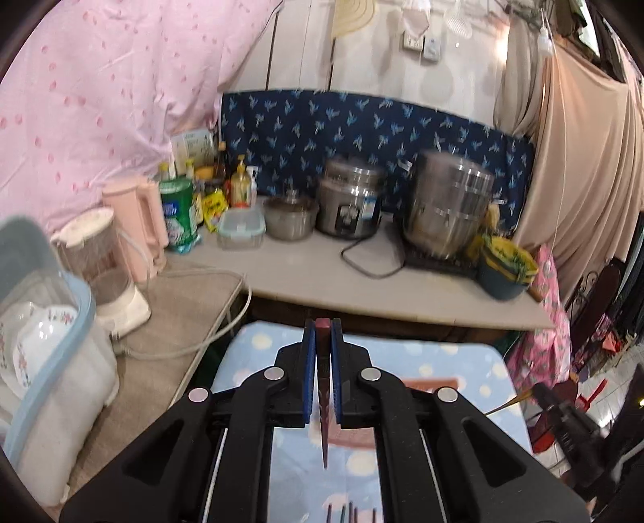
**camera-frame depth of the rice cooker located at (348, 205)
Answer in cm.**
78.5 centimeters.

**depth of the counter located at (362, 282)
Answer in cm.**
68.5 centimeters.

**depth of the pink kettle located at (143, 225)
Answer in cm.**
45.8 centimeters.

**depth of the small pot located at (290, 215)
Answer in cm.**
76.7 centimeters.

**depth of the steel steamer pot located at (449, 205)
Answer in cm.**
65.3 centimeters.

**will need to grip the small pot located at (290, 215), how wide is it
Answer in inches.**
6.7 inches.

